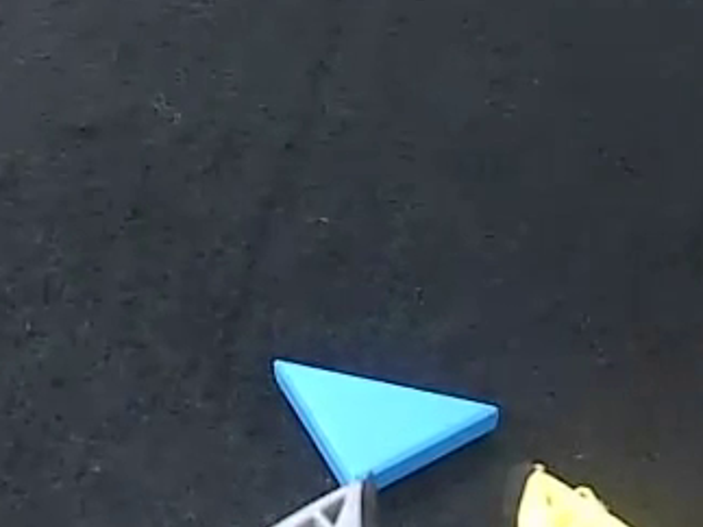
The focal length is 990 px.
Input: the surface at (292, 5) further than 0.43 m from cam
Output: No
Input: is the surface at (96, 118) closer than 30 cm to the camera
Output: Yes
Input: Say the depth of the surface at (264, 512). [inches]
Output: 6.6 in
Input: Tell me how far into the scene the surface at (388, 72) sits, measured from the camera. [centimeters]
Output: 23.9 cm
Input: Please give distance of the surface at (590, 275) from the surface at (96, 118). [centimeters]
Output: 11.5 cm
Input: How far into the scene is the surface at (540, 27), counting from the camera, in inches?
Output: 9.8 in
